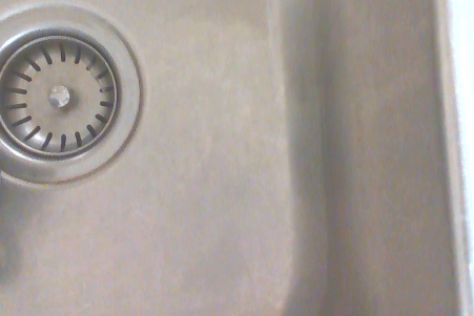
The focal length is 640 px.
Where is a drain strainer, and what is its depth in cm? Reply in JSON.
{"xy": [50, 88], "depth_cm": 42.1}
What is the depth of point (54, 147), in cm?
42.0
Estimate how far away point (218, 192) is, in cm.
41.7
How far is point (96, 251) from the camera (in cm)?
41.6
